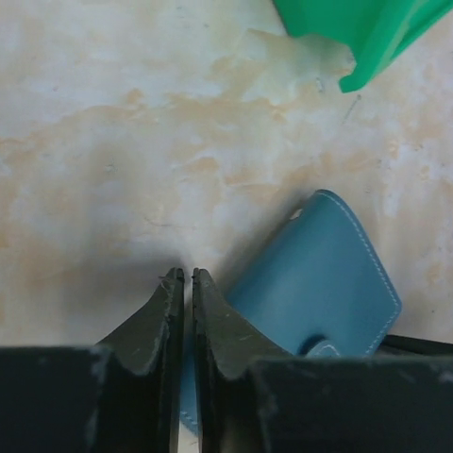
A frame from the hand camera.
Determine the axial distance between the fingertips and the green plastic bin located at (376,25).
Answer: About 48 mm
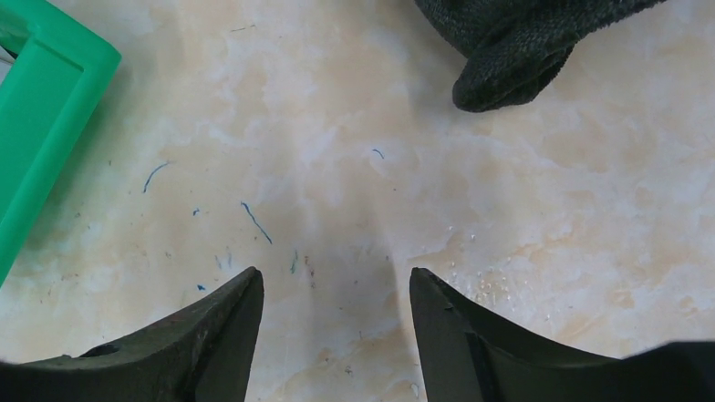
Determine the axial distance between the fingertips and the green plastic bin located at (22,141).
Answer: About 41 mm
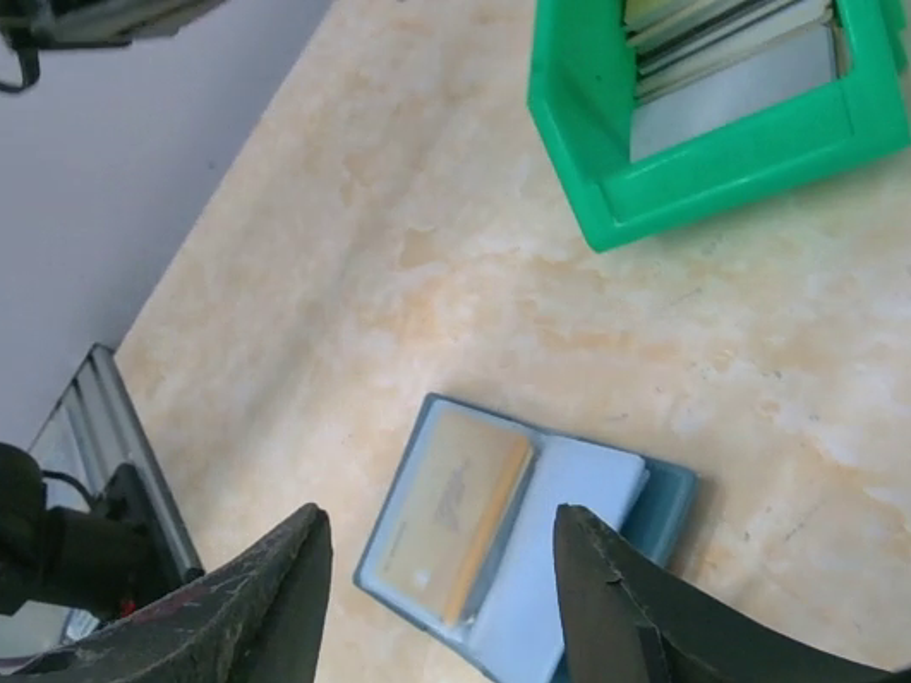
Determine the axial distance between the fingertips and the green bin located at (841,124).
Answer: About 153 mm
